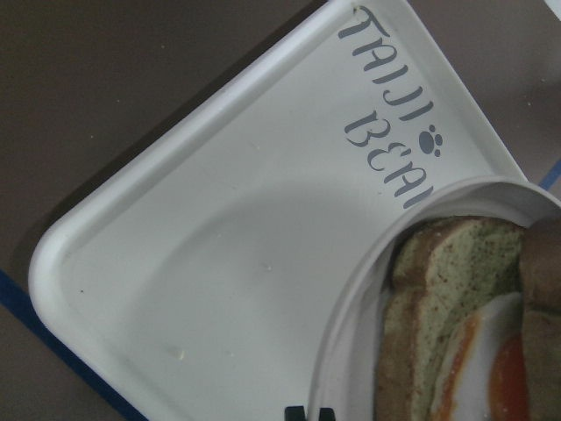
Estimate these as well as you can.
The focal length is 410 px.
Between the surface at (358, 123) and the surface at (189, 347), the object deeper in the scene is the surface at (358, 123).
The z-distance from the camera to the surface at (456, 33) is 279 millimeters.
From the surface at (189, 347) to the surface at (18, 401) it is 78 millimeters.
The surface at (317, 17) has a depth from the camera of 235 millimeters.
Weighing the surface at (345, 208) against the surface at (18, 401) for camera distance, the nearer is the surface at (18, 401).
